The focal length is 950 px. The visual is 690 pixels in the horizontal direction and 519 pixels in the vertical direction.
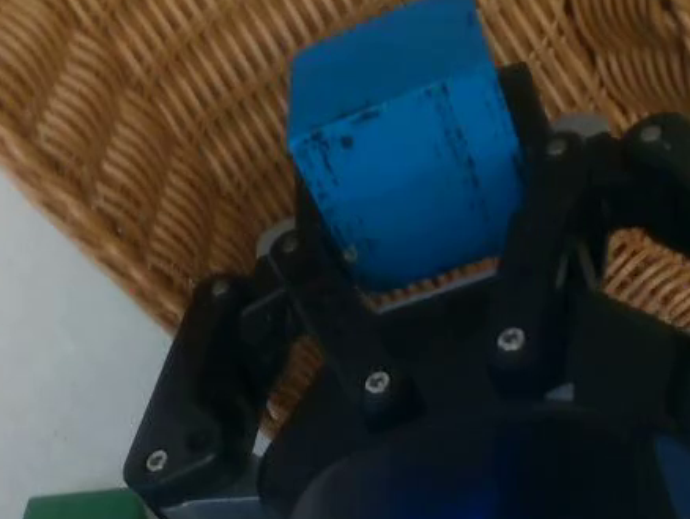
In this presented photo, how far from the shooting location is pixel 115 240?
0.281m

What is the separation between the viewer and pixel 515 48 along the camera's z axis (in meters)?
0.314

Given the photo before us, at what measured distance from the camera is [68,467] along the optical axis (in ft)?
1.354

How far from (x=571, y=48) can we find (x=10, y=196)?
0.201 metres

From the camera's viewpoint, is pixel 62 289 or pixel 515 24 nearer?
pixel 515 24

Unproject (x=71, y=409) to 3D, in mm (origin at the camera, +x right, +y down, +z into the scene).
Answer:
(-114, 63, 396)

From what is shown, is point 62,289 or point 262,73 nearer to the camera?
point 262,73

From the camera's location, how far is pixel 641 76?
1.004 feet

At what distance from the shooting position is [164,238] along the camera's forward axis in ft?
0.984

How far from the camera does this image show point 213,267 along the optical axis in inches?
12.44

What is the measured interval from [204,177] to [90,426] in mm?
138

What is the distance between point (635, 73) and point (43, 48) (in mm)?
182

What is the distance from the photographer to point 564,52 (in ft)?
1.041

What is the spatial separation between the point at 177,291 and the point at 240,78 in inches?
2.87

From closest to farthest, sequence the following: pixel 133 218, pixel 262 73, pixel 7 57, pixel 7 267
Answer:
1. pixel 7 57
2. pixel 133 218
3. pixel 262 73
4. pixel 7 267

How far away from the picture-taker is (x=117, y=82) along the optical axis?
0.995 feet

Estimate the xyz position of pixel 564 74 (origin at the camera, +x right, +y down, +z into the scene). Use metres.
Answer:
(0.072, -0.061, 0.321)

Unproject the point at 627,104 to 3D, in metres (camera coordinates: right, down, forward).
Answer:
(0.094, -0.051, 0.325)

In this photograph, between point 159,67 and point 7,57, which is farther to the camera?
point 159,67

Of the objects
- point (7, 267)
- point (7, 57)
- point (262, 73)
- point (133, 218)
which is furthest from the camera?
point (7, 267)

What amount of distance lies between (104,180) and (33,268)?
91 millimetres

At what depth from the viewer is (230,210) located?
33.2cm

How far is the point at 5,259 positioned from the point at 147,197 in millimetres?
90
